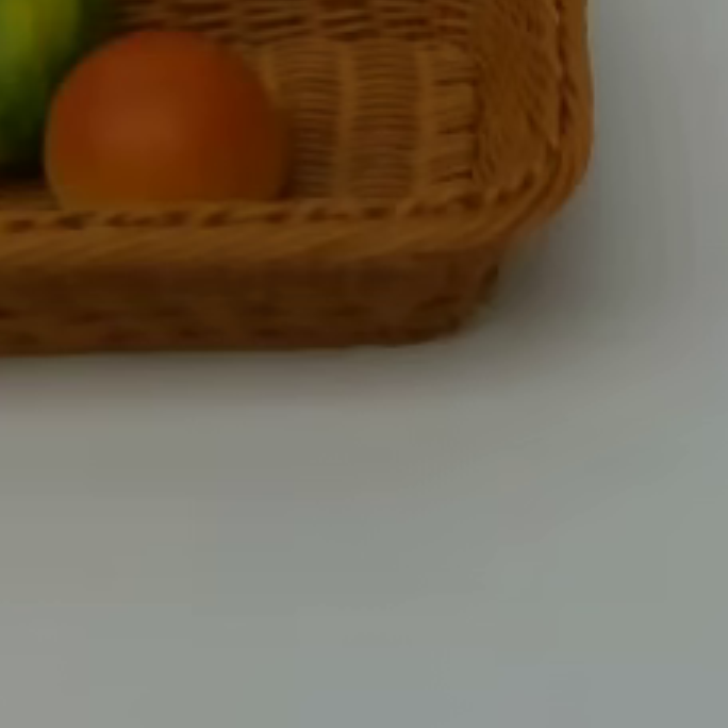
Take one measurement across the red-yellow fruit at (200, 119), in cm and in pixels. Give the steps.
True size: about 6.3 cm
Opposite edges: (49, 119), (282, 119)
Apparent size = 282 - 49 = 233 px
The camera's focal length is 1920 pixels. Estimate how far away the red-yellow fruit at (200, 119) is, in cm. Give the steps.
Distance = focal length * true size / apparent size = 1920 * 6.3 / 233 = 51.9 cm
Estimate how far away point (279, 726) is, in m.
0.46
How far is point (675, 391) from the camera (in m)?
0.53
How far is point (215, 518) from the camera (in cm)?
50.2
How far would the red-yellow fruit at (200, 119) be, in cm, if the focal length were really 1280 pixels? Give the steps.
Distance = focal length * true size / apparent size = 1280 * 6.3 / 233 = 34.6 cm
